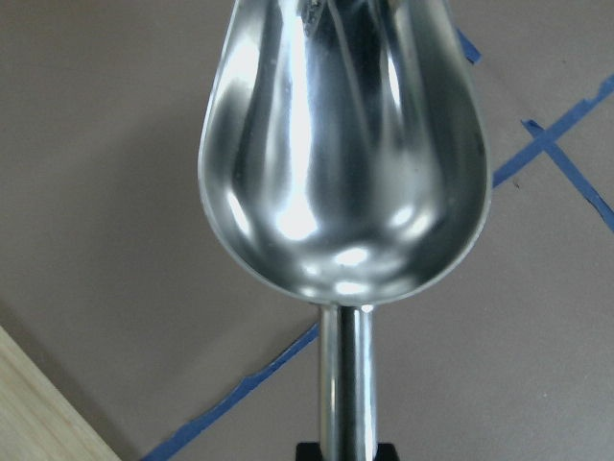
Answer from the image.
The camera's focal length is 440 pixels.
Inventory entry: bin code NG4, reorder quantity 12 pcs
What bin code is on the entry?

Bin code NG4

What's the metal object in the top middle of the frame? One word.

Scoop

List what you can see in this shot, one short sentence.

A shiny metal scoop, blue tape lines on a grey surface, and a pale wooden edge at the lower left.

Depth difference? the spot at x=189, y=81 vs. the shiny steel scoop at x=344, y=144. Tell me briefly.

Roughly 13.0cm.

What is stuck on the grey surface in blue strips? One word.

Tape

